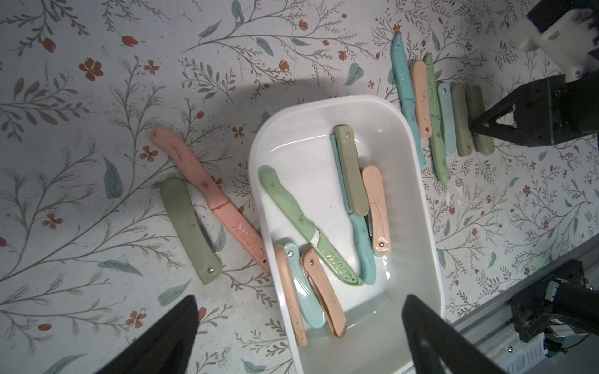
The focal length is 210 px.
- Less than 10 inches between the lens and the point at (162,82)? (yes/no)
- yes
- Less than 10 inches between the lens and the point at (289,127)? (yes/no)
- yes
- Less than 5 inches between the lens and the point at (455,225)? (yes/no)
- no
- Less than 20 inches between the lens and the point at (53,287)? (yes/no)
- yes
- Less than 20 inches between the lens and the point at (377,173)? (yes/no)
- yes
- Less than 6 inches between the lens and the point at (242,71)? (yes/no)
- no
